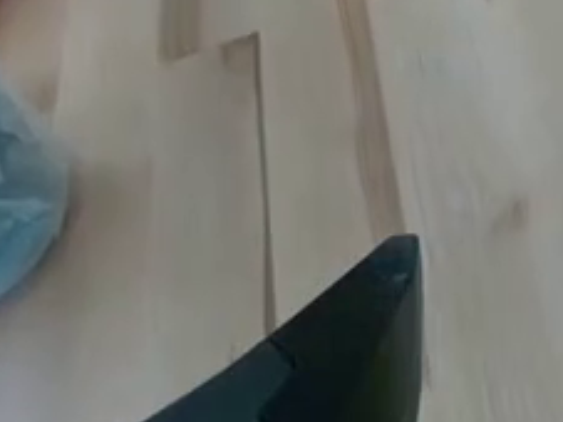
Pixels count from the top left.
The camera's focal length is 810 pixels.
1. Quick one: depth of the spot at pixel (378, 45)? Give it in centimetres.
Approximately 28.8 centimetres.
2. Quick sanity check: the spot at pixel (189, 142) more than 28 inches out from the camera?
No.
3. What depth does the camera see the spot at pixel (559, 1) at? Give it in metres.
Approximately 0.265 metres.
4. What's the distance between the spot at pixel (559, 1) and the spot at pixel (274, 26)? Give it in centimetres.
Approximately 11.1 centimetres.
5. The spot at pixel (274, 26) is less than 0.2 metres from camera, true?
No.
